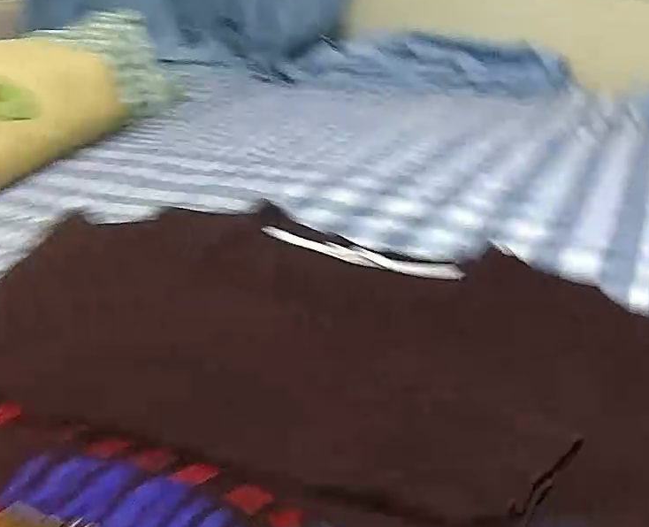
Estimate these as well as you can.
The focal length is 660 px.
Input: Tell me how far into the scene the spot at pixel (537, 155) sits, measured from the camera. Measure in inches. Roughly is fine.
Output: 33 inches from the camera.
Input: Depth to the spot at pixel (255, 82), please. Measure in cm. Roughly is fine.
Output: Maybe 134 centimeters.
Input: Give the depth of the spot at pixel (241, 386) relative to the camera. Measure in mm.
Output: Somewhere near 389 millimeters.
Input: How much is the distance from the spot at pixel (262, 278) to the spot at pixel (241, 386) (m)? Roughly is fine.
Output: Estimated: 0.15 meters.
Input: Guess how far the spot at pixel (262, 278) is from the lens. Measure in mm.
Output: Estimated at 521 millimeters.
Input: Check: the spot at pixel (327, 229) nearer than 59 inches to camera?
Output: Yes.
